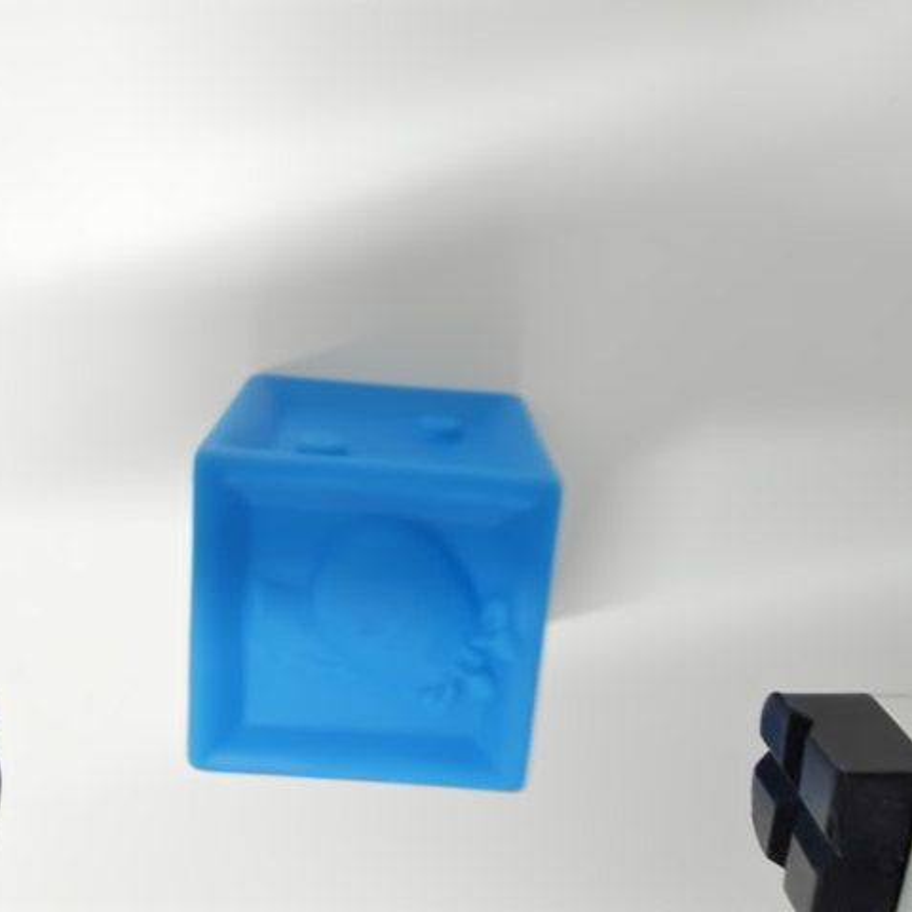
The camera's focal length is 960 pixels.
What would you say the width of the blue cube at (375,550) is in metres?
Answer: 0.053 m.
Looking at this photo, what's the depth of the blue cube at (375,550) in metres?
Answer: 0.145 m.
